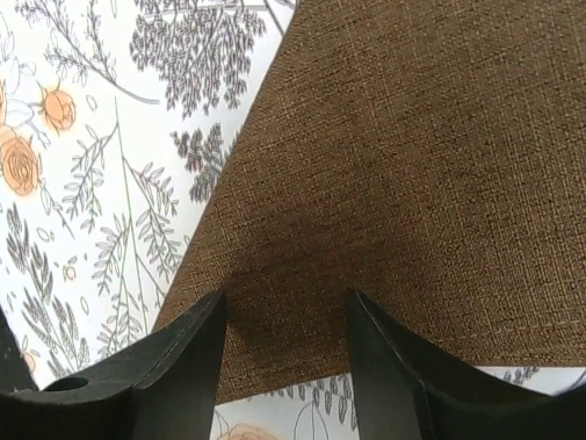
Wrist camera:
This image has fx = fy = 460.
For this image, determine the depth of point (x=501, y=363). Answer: Roughly 13.3 centimeters
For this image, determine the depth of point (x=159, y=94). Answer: Roughly 17.4 centimeters
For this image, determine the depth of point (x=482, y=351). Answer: Roughly 13.4 centimeters
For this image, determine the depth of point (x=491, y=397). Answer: Roughly 6.5 centimeters
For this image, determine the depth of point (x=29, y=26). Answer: Roughly 19.8 centimeters
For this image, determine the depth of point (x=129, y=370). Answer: Roughly 8.0 centimeters
